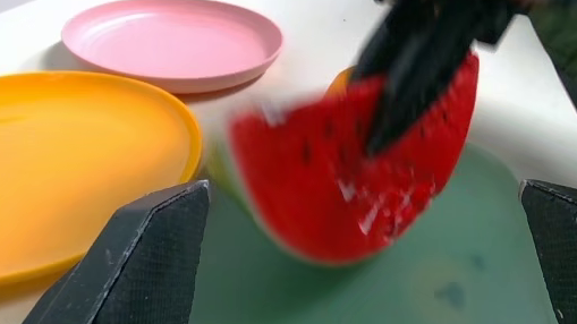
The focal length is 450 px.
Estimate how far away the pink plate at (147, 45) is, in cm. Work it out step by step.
Physical size ~ 19.0 cm
Edge pixels: (66, 45), (281, 45)
Size in the image = 281 - 66 = 215 px
Distance = focal length * physical size / size in the image = 450 * 19.0 / 215 = 39.8 cm
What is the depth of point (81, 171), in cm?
26.9
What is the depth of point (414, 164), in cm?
20.8
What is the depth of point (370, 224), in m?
0.206
